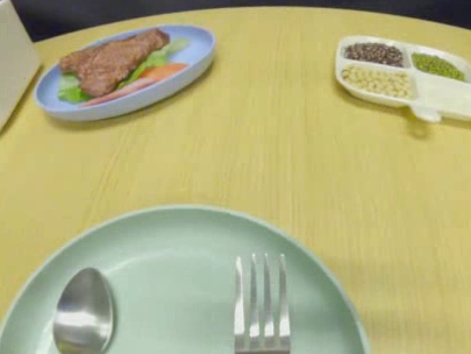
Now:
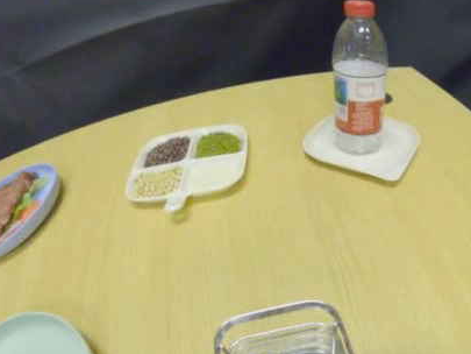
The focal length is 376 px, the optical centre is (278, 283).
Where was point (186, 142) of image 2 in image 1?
[398, 52]
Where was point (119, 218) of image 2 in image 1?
[321, 106]
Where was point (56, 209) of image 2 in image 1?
[207, 75]
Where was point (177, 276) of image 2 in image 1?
[438, 206]
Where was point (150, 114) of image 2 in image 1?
[320, 15]
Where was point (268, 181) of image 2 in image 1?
out of view
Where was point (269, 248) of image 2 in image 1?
out of view
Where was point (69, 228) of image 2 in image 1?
[233, 102]
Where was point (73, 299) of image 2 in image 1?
[259, 200]
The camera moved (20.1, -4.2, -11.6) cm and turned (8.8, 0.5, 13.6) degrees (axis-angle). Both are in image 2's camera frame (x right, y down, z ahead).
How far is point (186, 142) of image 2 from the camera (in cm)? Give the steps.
Same point in image 1: (398, 52)
Lens distortion: too large to triangulate
Depth by eye ≈ 50.3 cm
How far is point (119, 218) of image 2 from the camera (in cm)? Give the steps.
Same point in image 1: (321, 106)
Lens distortion: too large to triangulate
Depth by eye ≈ 44.3 cm
